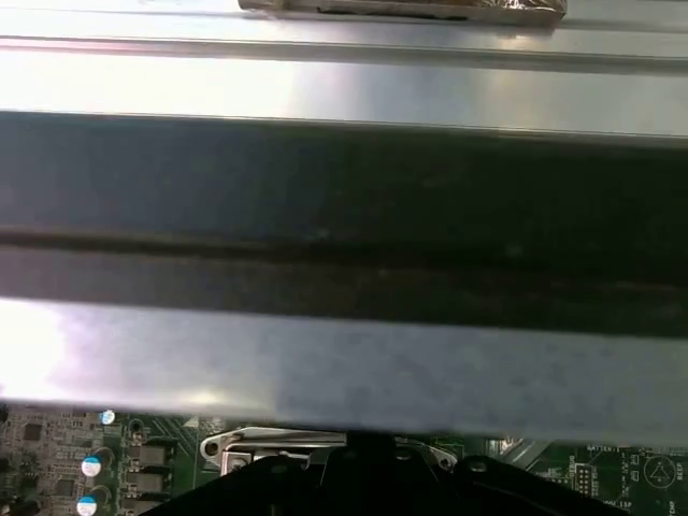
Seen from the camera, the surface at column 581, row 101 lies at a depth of 8 inches.
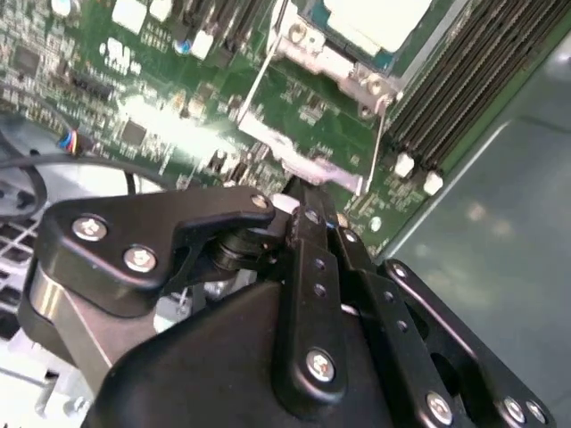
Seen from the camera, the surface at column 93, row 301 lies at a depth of 3 inches.
